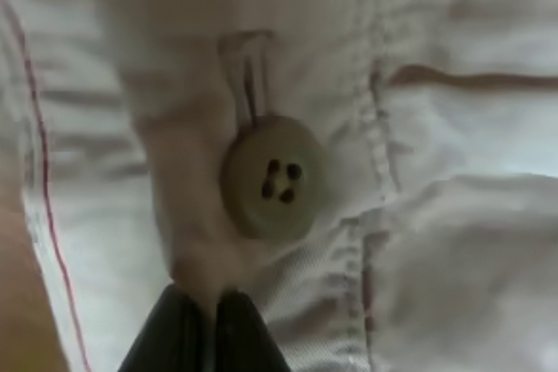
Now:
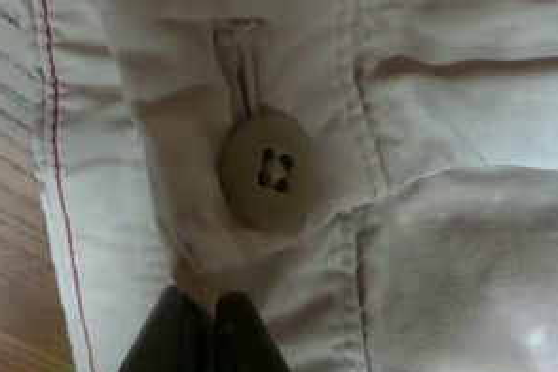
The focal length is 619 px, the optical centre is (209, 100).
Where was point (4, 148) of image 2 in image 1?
out of view
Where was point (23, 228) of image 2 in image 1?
out of view
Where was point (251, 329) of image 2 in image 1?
on the gripper
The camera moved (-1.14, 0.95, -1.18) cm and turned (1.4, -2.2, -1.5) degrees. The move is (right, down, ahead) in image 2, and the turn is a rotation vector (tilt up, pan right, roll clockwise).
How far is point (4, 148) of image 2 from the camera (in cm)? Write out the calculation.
In image 1: out of view, so can't triangulate
Depth by eye ≈ 16.3 cm
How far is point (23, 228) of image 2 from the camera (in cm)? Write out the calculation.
In image 1: out of view, so can't triangulate
Depth by eye ≈ 17.9 cm
